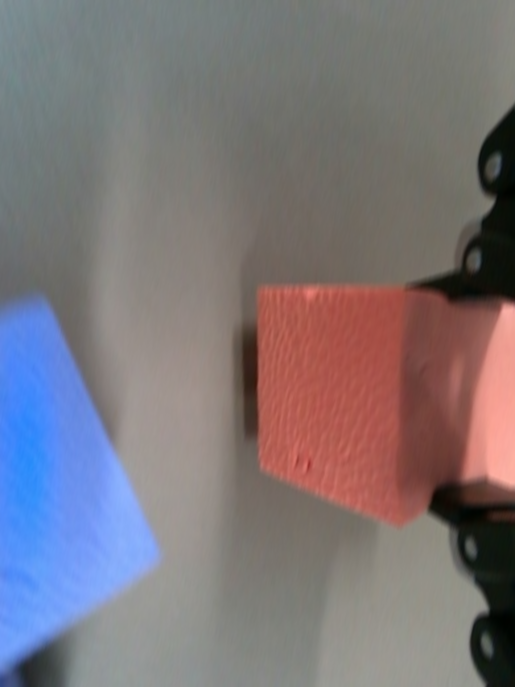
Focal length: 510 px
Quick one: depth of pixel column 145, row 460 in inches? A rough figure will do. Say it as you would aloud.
seven inches

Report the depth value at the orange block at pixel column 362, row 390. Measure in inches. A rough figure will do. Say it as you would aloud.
five inches

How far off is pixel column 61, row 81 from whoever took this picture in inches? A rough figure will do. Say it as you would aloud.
six inches

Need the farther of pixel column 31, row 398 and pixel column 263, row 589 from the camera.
pixel column 263, row 589

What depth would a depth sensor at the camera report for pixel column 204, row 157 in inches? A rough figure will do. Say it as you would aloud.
seven inches

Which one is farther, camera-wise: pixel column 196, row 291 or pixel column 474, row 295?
pixel column 196, row 291

